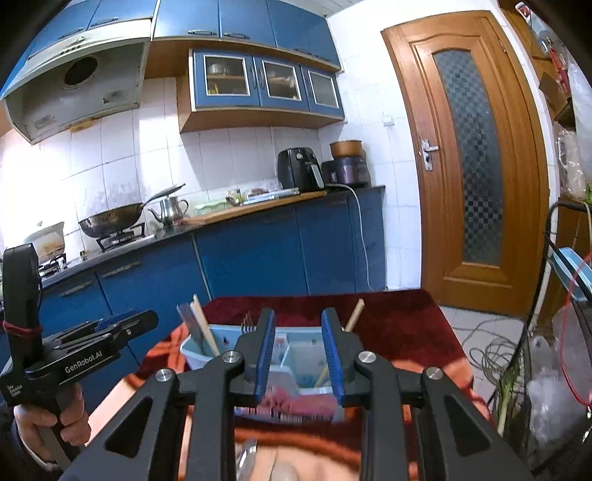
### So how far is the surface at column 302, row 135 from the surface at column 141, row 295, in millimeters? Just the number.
1530

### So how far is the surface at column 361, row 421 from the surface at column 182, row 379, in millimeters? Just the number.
235

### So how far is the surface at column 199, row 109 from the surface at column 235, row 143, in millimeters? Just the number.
448

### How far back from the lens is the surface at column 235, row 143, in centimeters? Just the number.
126.2

